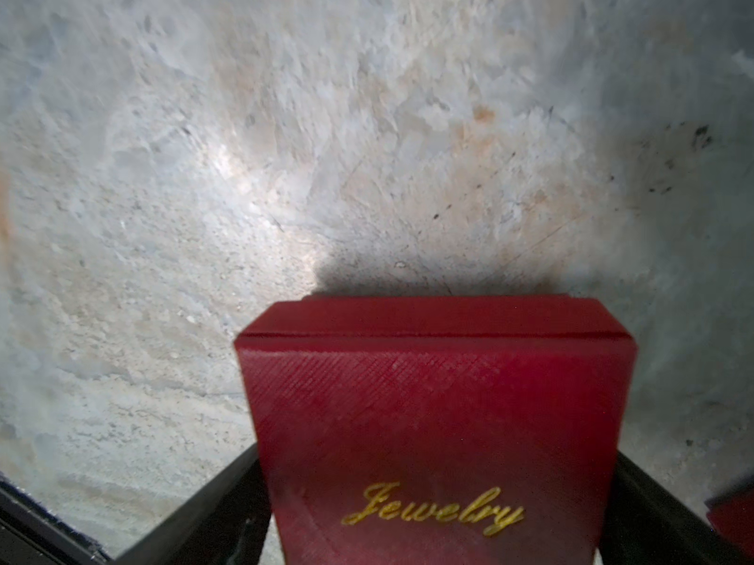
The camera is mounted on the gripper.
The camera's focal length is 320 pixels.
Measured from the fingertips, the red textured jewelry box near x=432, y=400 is 3.5 cm away.
